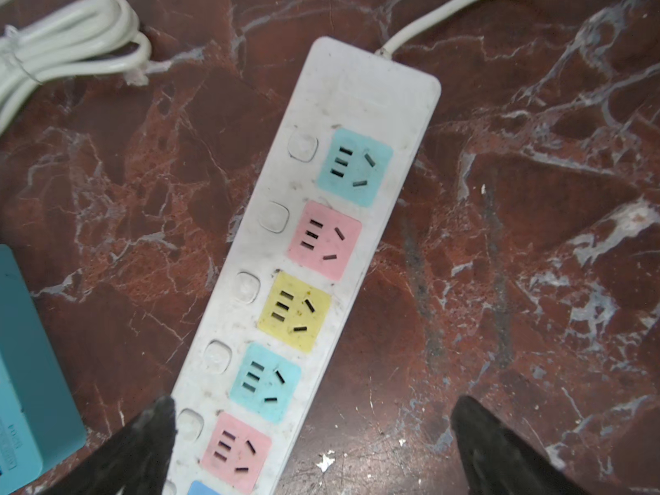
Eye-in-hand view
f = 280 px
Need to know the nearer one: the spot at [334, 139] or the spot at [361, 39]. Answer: the spot at [334, 139]
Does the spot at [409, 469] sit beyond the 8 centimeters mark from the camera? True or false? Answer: true
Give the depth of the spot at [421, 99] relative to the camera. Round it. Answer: approximately 16 centimeters
